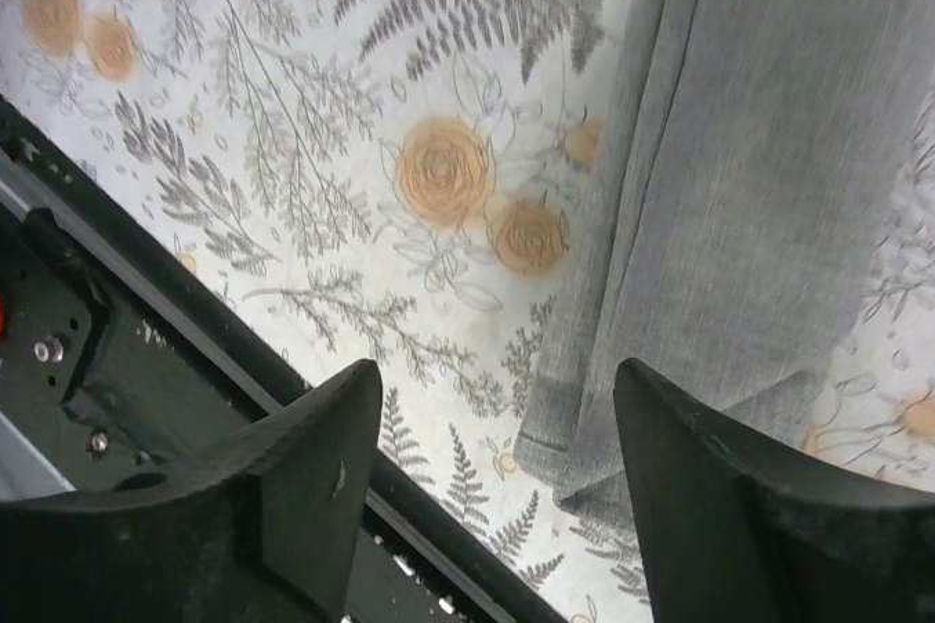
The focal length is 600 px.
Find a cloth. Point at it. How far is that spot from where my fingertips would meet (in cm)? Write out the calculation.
Where the fingertips would meet: pixel (497, 372), depth ≈ 14.9 cm
Cloth: pixel (749, 160), depth ≈ 19.0 cm
Ahead = object depth - fingertip depth = 19.0 - 14.9 = 4.1 cm
Right of the fingertips ≈ 8.0 cm
Down from the fingertips ≈ -6.2 cm
Distance = √(ahead² + right² + down²) = √(4.1² + 8.0² + (-6.2)²) = 10.9 cm
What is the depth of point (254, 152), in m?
0.25
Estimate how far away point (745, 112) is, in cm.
18.8
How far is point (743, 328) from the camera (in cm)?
19.8
